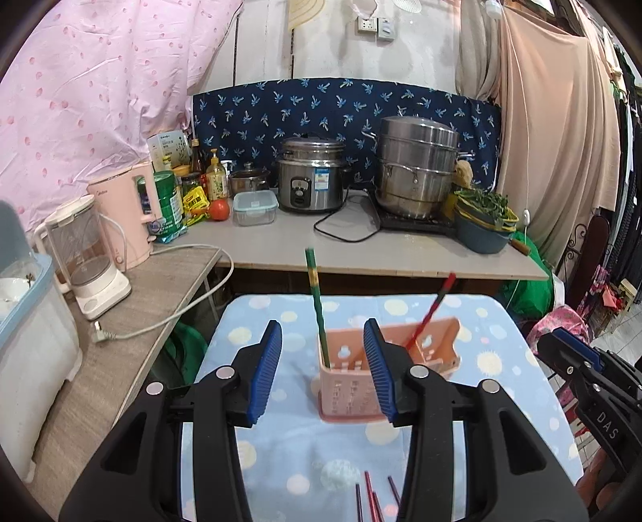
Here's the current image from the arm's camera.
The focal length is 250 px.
Question: How much greater is the camera distance to the point at column 189, row 161 than to the point at column 145, row 369? No need to be exact.
Answer: About 683 millimetres.

Question: the depth at the point at column 351, row 282? No need to be exact.
Answer: About 656 millimetres.

Question: Guess how far the point at column 446, row 241 is from the lens. No need to be exact.
Answer: About 749 millimetres.

Question: how about the point at column 202, row 251, is it farther than 1000 millimetres from the camera
Answer: No.

